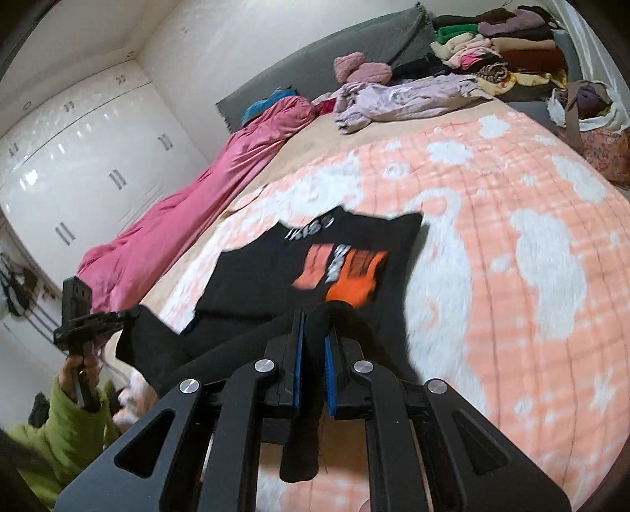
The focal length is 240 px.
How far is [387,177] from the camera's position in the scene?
1.465ft

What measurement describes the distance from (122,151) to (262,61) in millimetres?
1675

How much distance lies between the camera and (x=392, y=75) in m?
1.267

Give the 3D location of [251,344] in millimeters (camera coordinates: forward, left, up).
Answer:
(164, 45, -62)

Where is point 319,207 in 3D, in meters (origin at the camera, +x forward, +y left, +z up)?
(0.494, -0.012, 0.106)

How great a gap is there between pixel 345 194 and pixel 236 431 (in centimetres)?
46.9

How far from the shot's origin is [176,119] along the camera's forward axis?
2.312m

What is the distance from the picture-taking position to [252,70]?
1787 millimetres

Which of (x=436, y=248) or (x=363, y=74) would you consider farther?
(x=363, y=74)

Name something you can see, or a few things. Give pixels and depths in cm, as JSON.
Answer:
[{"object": "grey headboard", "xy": [315, 64], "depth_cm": 153.4}, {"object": "pink duvet", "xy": [197, 197], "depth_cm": 90.8}]

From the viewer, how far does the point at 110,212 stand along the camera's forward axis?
5.466 ft

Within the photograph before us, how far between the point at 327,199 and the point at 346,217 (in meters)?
0.134

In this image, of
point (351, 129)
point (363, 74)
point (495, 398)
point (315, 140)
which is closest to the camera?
point (495, 398)

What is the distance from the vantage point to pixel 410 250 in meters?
0.272

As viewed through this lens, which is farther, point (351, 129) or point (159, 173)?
point (159, 173)

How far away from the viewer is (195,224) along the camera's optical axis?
856mm

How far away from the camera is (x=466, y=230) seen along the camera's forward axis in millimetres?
255

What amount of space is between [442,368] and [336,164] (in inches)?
22.24
